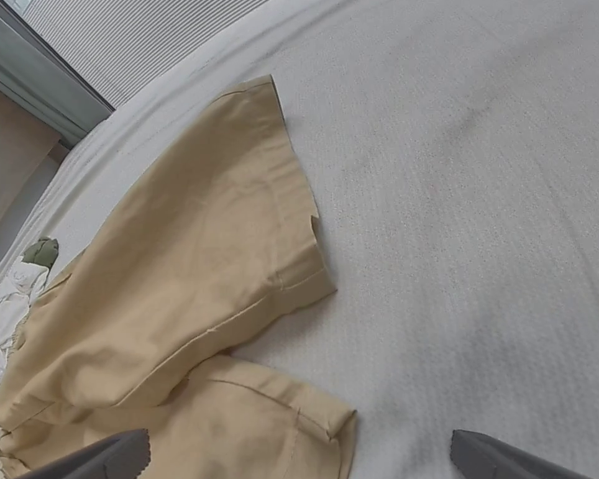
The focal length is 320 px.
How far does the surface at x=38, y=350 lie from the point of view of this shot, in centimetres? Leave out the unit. 19.2
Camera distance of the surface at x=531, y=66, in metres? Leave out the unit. 0.161
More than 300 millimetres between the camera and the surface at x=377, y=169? no
